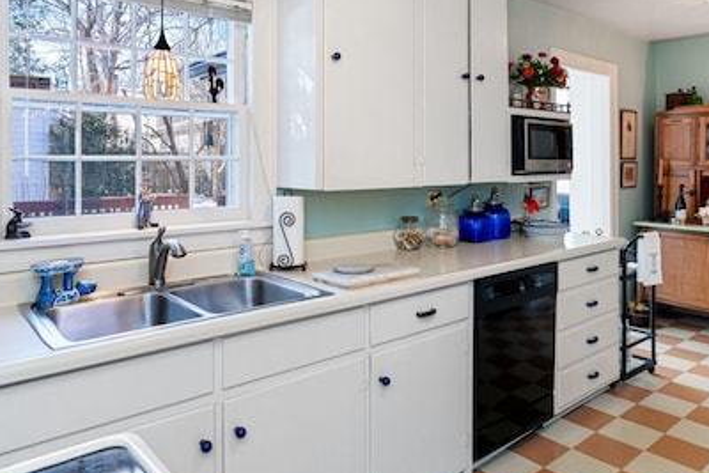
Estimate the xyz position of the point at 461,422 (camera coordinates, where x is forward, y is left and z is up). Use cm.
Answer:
(240, -44, -76)

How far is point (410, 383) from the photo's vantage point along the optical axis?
7.12 feet

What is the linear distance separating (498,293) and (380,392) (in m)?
0.72

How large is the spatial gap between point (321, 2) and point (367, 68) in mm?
335

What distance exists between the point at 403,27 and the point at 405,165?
2.06 ft

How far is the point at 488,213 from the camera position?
3216mm

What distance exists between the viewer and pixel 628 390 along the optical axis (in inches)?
134

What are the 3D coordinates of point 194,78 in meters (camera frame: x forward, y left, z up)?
(2.35, 0.67, 0.66)

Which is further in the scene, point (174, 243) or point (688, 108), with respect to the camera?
point (688, 108)

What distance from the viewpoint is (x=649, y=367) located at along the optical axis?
12.0 feet

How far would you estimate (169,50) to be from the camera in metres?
2.17

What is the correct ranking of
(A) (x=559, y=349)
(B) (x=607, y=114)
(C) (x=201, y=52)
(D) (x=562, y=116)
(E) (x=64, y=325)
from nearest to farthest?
(E) (x=64, y=325) → (C) (x=201, y=52) → (A) (x=559, y=349) → (D) (x=562, y=116) → (B) (x=607, y=114)

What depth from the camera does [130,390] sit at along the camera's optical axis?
4.97ft

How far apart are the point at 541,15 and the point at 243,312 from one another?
10.3 ft

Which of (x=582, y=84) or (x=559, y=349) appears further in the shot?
(x=582, y=84)

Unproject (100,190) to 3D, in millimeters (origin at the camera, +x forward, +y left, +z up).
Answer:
(2151, 949, 177)

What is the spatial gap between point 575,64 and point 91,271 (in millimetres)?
3503

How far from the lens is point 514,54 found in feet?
11.8

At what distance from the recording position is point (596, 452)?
272 centimetres

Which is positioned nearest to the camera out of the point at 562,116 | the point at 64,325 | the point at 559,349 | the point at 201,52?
the point at 64,325

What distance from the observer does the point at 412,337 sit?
2163mm

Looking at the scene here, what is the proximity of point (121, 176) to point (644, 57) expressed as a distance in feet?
14.9
